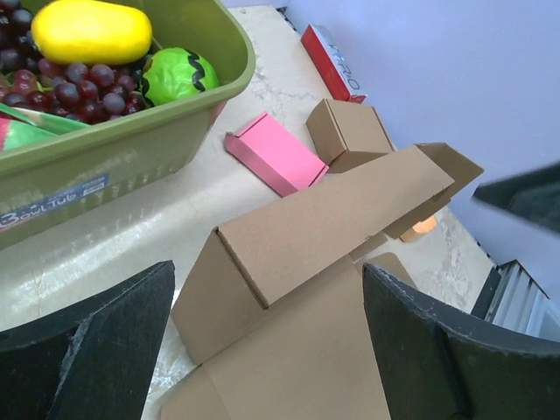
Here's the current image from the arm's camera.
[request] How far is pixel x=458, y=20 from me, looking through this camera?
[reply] 56.9 centimetres
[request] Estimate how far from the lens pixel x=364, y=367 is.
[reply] 42.2 centimetres
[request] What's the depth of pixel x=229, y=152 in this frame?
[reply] 48.2 centimetres
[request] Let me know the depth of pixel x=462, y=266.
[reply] 61.0 centimetres
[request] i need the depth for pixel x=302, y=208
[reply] 25.1 centimetres
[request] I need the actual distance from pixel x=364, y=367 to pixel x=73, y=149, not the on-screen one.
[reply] 39.0 centimetres
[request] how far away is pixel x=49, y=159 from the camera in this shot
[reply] 20.8 centimetres
